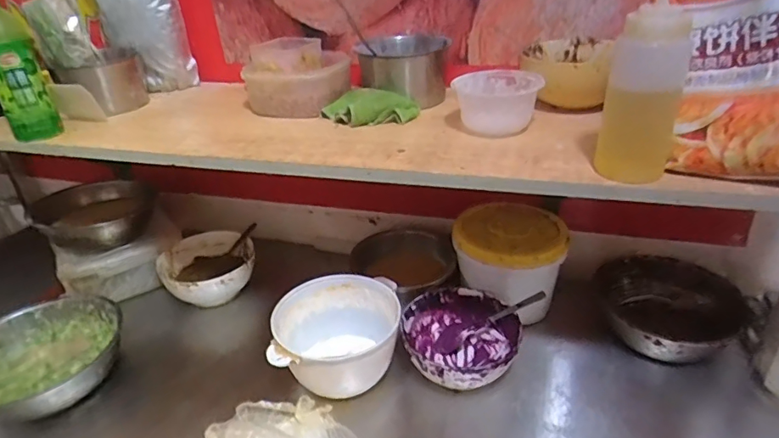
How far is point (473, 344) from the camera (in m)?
0.73
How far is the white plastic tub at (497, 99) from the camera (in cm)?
65.2
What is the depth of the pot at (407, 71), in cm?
80.2
